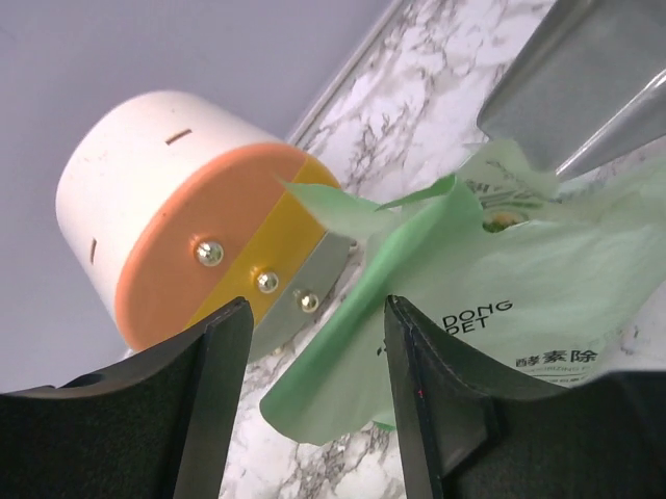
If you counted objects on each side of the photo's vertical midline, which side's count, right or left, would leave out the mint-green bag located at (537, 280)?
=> left
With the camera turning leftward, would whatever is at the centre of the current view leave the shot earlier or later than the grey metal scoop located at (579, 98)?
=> later
